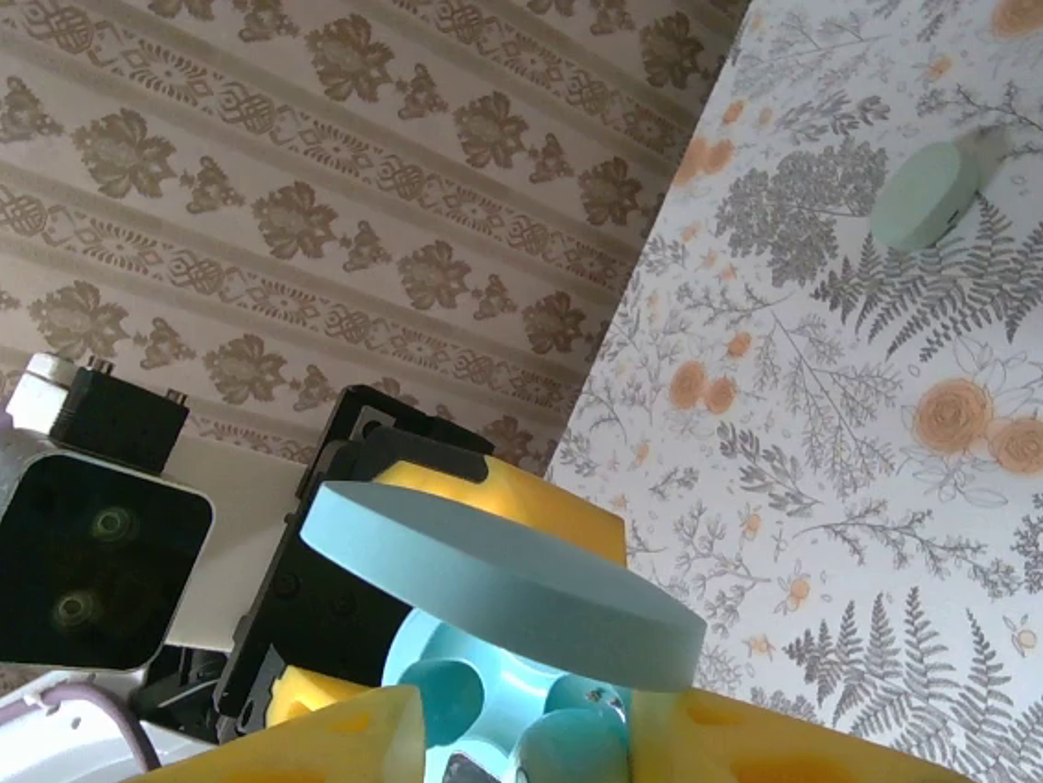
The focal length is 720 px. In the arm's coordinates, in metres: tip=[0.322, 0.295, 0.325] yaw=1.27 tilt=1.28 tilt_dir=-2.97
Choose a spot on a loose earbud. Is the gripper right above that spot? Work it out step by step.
Loose earbud: pixel (931, 194)
Spot straight below the gripper: (532, 715)
Offset right in the image ≈ -0.008 m (measured in the arm's xy plane; from this camera angle, the point appears right of the landing spot)
Offset up in the image ≈ 0.304 m
Image right, in the arm's axes = (cos(yaw), sin(yaw)) = (cos(1.27), sin(1.27)) = (0.296, 0.955)
Image up, in the arm's axes = (-sin(yaw), cos(yaw)) = (-0.955, 0.296)
Move = offset right · image right + offset up · image up = -0.008 · (0.296, 0.955) + 0.304 · (-0.955, 0.296) = (-0.293, 0.082) m
New position = tip + move = (0.322, 0.295) + (-0.293, 0.082) = (0.029, 0.377) m
Length of the move = √((-0.293)² + 0.082²) = 0.304 m
Lined up (within 0.02 m)? 0.304 ≥ 0.02, so no
